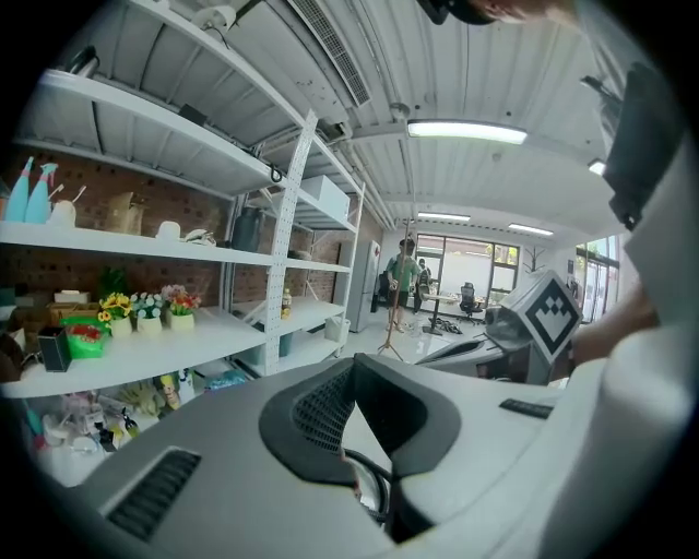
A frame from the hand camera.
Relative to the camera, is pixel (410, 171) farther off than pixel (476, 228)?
No.
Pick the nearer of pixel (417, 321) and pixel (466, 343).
Pixel (466, 343).
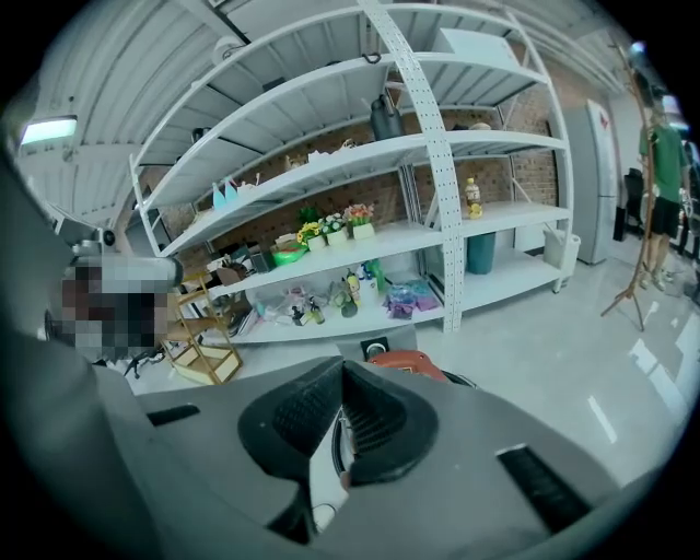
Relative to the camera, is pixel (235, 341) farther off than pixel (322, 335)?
Yes.
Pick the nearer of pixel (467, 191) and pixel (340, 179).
Pixel (467, 191).
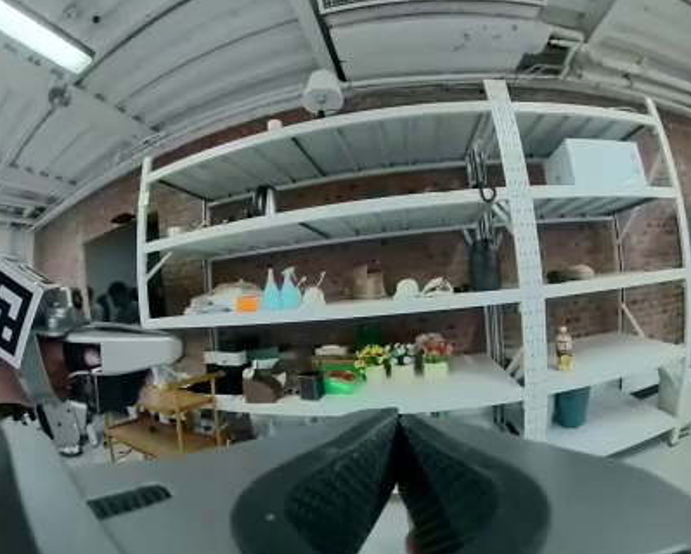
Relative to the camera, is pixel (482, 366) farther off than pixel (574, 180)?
Yes.
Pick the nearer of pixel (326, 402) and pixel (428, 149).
Pixel (326, 402).
